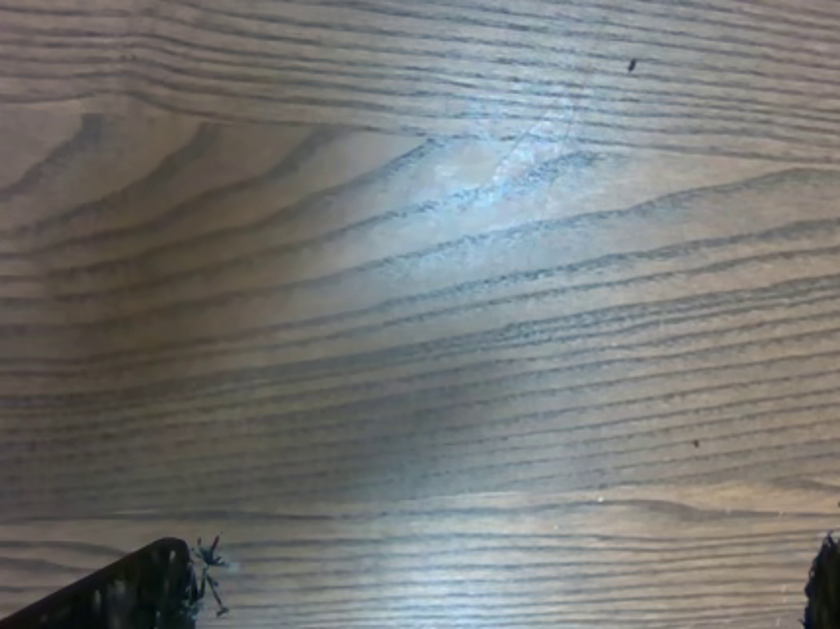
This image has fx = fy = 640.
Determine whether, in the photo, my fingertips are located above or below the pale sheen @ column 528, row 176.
below
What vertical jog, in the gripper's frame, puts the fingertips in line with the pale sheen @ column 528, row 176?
1.3 in up
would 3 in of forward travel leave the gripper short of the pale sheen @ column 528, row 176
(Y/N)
Y
